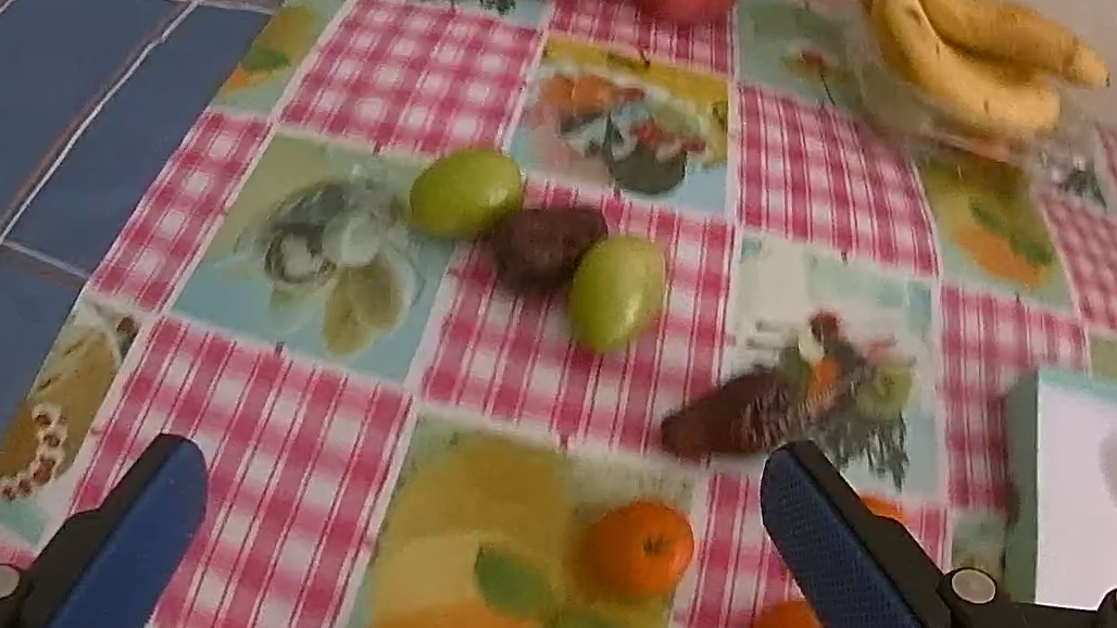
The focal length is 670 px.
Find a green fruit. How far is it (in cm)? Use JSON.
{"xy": [620, 276], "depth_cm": 25.9}
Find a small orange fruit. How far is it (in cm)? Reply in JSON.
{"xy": [639, 545], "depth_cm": 20.5}
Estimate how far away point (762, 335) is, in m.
0.285
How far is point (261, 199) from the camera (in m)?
0.320
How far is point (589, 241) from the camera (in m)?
0.284
